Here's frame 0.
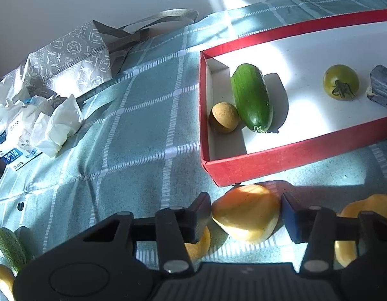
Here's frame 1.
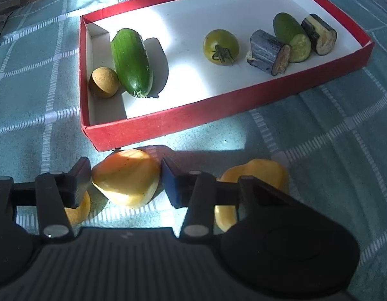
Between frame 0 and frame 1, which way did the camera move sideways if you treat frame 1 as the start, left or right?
left

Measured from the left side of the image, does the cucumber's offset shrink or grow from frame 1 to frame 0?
grow

